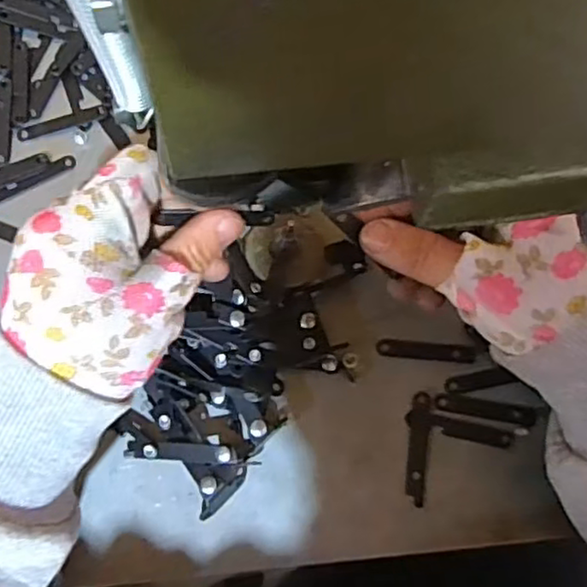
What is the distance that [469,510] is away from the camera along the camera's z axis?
0.33m

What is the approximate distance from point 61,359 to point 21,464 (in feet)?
0.14

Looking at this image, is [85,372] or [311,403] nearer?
[85,372]

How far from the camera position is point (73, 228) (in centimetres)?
22.6

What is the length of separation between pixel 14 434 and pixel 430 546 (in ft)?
0.67

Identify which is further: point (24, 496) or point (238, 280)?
point (238, 280)

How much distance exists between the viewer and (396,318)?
0.35 metres

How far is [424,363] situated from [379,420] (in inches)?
1.49

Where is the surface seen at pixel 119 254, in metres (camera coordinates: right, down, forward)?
(-0.065, -0.015, 0.238)

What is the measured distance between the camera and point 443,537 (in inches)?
12.95

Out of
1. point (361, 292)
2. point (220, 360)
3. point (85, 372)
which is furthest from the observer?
point (361, 292)

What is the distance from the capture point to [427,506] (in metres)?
0.33

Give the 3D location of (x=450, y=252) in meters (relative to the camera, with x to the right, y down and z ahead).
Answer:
(0.062, -0.016, 0.262)

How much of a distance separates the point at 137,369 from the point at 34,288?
0.163 feet

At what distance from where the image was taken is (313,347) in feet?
1.05

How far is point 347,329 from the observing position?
1.136 ft

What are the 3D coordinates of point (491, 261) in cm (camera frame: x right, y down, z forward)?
(7.4, -1.2, 25.1)

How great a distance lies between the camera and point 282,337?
33.7 centimetres

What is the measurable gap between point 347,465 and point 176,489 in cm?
8.5

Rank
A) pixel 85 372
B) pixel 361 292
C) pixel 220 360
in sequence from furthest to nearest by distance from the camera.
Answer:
pixel 361 292
pixel 220 360
pixel 85 372

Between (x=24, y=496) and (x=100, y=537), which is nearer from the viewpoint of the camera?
(x=24, y=496)

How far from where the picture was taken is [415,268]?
0.885ft
